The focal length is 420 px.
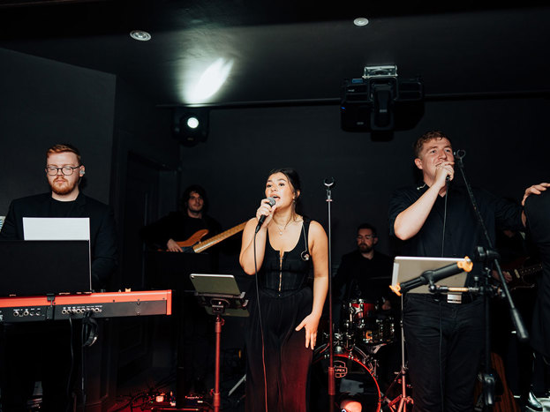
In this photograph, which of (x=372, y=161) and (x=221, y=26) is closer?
(x=221, y=26)

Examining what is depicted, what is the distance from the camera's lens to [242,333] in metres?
5.53

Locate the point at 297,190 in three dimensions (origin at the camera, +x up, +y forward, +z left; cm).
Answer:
(11, 296, -16)

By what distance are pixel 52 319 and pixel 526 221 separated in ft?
8.40

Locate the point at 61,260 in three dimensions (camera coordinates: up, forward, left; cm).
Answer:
(-29, 223, 112)

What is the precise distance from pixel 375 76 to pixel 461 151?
259 centimetres

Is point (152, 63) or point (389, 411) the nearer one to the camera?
point (389, 411)

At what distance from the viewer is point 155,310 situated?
2363mm

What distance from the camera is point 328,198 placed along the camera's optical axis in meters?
2.42

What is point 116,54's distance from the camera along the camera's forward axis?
4.08 m

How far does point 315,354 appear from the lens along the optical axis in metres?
3.68

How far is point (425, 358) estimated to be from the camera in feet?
7.27

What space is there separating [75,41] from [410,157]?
13.5 ft

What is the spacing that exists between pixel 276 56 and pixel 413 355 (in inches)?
119

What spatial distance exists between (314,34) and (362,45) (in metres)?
0.49

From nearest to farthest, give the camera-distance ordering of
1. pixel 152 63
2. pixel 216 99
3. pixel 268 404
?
1. pixel 268 404
2. pixel 152 63
3. pixel 216 99

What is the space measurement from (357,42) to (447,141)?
1.72 m

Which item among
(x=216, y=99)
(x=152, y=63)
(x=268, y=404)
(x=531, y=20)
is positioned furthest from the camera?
(x=216, y=99)

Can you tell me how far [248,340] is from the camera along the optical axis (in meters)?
2.59

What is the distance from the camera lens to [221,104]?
5.58m

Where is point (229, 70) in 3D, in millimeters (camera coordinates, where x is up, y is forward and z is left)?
(1440, 4466, 474)

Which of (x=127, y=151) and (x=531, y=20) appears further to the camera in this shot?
(x=127, y=151)

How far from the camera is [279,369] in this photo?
100.0 inches
